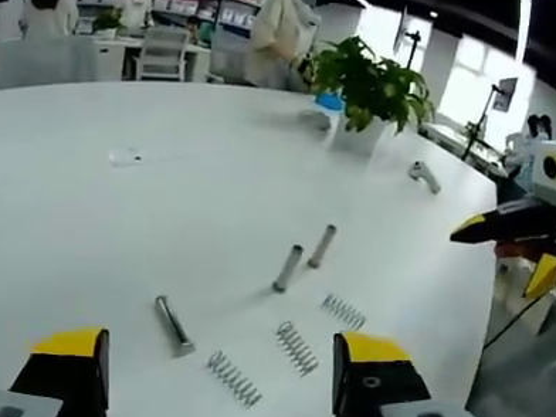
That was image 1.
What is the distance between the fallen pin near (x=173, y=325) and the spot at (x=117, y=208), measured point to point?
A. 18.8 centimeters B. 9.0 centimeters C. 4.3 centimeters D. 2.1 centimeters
A
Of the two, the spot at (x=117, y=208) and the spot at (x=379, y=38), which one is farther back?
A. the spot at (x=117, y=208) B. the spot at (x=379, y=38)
B
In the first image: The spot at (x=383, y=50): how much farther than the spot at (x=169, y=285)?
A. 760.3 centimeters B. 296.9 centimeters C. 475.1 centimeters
C
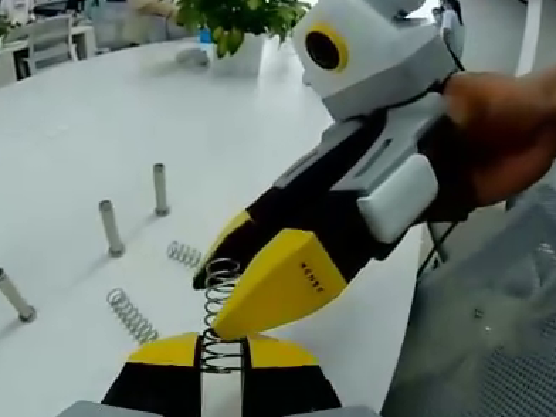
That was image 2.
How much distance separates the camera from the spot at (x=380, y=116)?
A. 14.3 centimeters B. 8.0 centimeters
A
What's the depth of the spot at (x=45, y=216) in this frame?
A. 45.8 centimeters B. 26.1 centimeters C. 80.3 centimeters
B
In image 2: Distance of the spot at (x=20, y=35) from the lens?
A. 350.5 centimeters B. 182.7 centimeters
B
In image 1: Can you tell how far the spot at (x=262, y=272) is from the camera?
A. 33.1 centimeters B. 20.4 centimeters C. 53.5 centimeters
A
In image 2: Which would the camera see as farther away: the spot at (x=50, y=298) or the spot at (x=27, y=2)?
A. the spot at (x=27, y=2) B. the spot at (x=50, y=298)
A
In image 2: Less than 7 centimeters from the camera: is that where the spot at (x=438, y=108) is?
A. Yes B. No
B
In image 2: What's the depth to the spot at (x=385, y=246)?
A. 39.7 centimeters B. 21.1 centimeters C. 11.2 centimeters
C
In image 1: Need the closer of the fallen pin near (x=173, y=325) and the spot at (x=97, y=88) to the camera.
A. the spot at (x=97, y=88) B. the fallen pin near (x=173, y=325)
B
